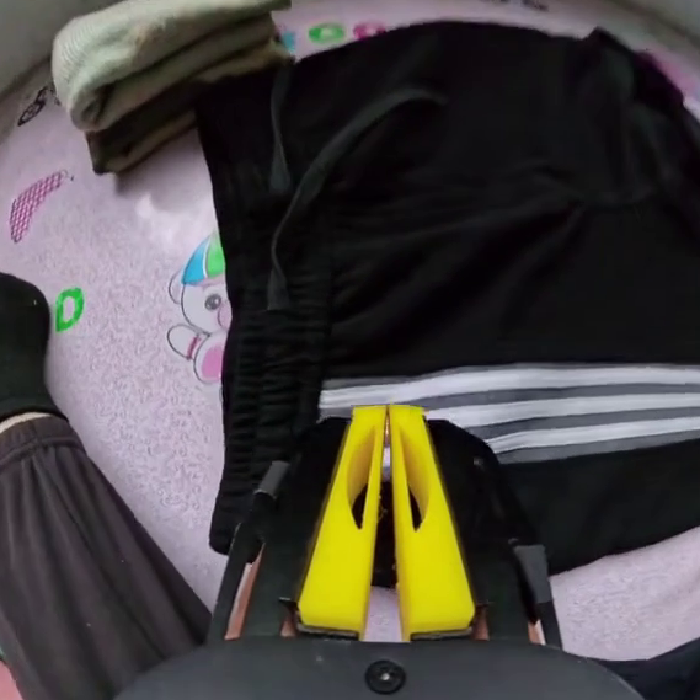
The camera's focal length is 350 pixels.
1. I'd like the distance from the camera to pixel (533, 119). I need it in metres. Roughly is fine. Number only.
0.27
2. In this image, which is closer: pixel (423, 369) or pixel (193, 171)?
pixel (423, 369)
3. For this image, is the camera closer to pixel (402, 208) or not, when compared with pixel (241, 358)?
no
4. Roughly how far is pixel (234, 196) from pixel (402, 208) in the actual scene in metres? Roughly is fine. Number only.
0.12
